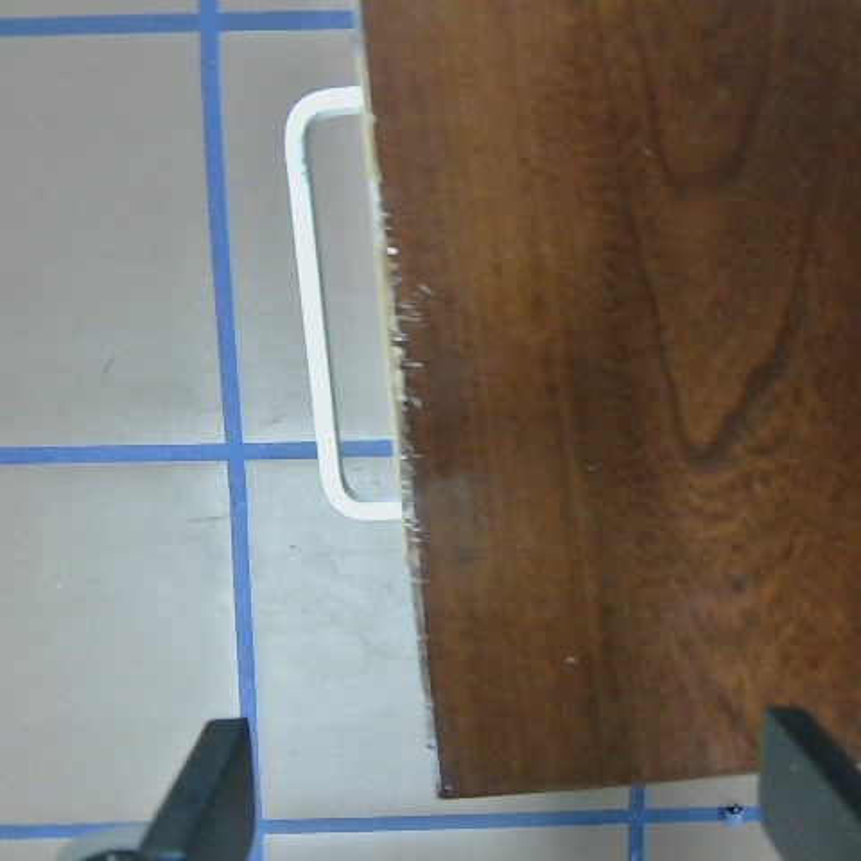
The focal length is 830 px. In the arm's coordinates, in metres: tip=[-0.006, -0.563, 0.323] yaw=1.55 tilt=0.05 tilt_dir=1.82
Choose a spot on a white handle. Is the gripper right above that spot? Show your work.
White handle: at (329, 103)
Spot straight below the gripper: (457, 566)
Error right in the picture ≈ -0.055 m
Error up in the picture ≈ 0.213 m
Picture right, in the arm's axes = (cos(yaw), sin(yaw)) = (cos(1.55), sin(1.55)) = (0.021, 1.000)
Picture up, in the arm's axes = (-sin(yaw), cos(yaw)) = (-1.000, 0.021)
Move = error right × picture right + error up × picture up = -0.055 × (0.021, 1.000) + 0.213 × (-1.000, 0.021) = (-0.214, -0.051) m
New position = tip + move = (-0.006, -0.563) + (-0.214, -0.051) = (-0.220, -0.614) m
Length of the move = √((-0.214)² + (-0.051)²) = 0.220 m
Lined up (within 0.02 m)? 0.220 ≥ 0.02, so no
